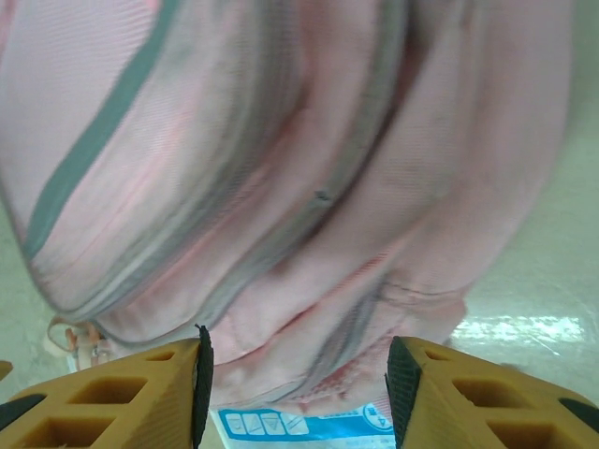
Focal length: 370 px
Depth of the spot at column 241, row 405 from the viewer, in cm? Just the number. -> 16.0
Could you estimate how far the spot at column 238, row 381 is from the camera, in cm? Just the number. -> 15.6
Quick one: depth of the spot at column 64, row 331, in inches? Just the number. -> 13.8
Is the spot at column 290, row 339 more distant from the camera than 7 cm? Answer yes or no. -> yes
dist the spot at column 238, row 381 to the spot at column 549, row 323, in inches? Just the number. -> 5.4
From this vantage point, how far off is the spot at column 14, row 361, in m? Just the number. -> 0.512
